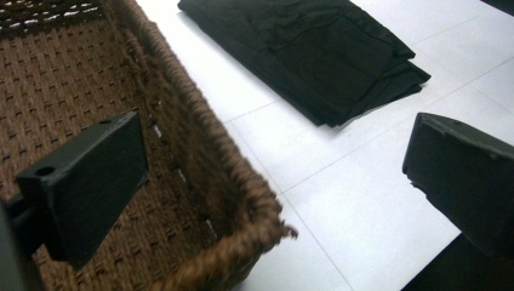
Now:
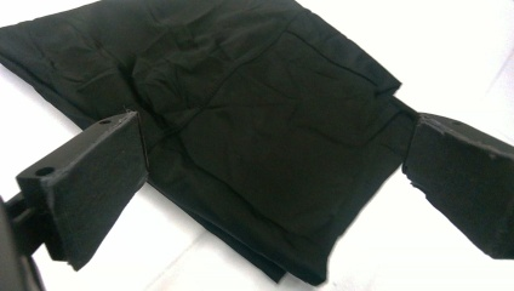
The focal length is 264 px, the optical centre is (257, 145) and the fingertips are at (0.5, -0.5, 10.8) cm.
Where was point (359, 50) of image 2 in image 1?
[389, 32]
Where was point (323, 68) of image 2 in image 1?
[362, 38]
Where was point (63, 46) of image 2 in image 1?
[217, 5]
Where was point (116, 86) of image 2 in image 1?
[245, 25]
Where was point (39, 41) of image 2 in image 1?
[206, 2]
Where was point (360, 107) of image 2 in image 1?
[382, 59]
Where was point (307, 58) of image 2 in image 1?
[353, 31]
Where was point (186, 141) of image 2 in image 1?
[278, 55]
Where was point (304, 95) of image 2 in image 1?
[348, 48]
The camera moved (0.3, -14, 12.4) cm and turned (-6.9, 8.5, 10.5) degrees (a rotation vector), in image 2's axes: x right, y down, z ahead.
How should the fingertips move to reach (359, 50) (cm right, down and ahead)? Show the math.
Same point in image 1: (389, 32)
Lens distortion: small
Corrected for the turn = (389, 32) rotated by (6.9, -8.5, -10.5) degrees = (325, -19)
Shift in y = -19 - 50 = -69 px
Pixels from centre = -19 - 145 = -164 px
Depth = (focal length * move down - pixels from centre * move ahead) / shift = (264 * (-14) - (-164) * 12.4) / (-69) = (-3696 - (-2033.6)) / (-69) = -1662.4 / (-69) = 24.1 cm
Right of the camera ~ 9.5 cm
Down from the camera ~ -8.8 cm
Offset = (right, down, depth) - fingertips = (9.5, -8.8, 24.1) - (0.5, -0.5, 10.8) = (9.0, -8.3, 13.3) cm
Would closing now pinch that exact spot? no
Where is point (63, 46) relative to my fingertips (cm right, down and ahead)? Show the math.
Same point in image 1: (217, 5)
Lens distortion: small
Corrected for the turn = (217, 5) rotated by (6.9, -8.5, -10.5) degrees = (140, -31)
Shift in x = 140 - 63 = 77 px
Pixels from centre = 140 - 257 = -117 px
Depth = (focal length * move right - pixels from centre * move ahead) / shift = (264 * 0.3 - (-117) * 12.4) / 77 = (79.2 - (-1450.8)) / 77 = 1530 / 77 = 19.9 cm
Right of the camera ~ -14.8 cm
Down from the camera ~ -7.6 cm
Offset = (right, down, depth) - fingertips = (-14.8, -7.6, 19.9) - (0.5, -0.5, 10.8) = (-15.3, -7.1, 9.1) cm
Would closing now pinch that exact spot? no
